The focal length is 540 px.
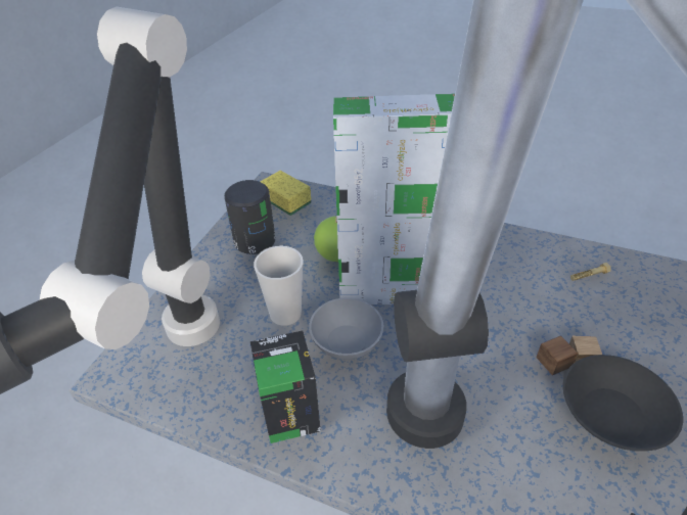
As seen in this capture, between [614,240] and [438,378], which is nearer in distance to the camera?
[438,378]

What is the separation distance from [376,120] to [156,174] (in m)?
0.265

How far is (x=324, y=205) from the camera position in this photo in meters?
1.032

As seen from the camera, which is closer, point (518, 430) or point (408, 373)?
point (408, 373)

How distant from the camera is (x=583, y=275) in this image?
867 mm

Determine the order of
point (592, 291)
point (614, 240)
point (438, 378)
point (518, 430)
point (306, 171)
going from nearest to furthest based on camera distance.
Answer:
point (438, 378), point (518, 430), point (592, 291), point (614, 240), point (306, 171)

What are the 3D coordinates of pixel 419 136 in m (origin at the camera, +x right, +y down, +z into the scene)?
(0.089, -0.143, 0.644)

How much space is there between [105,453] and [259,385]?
52.41 inches

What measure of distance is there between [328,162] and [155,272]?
2186 mm

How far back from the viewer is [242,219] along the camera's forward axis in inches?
34.55

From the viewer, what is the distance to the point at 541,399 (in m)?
0.718

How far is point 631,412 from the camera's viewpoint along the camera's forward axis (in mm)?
697

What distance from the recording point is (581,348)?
737mm

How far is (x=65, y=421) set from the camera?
1.746 metres

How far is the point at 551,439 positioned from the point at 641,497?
106mm

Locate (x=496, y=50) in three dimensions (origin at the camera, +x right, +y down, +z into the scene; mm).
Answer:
(84, -115, 304)

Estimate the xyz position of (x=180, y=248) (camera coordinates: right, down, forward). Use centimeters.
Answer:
(-21.2, -1.1, 69.7)

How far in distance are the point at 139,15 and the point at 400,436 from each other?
558 millimetres

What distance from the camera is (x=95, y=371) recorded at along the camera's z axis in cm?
76.0

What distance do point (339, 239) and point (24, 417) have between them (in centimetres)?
155.9

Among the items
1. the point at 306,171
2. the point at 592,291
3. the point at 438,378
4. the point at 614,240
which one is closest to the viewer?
the point at 438,378

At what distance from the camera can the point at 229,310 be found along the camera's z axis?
84.1 centimetres

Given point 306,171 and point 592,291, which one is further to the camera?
point 306,171
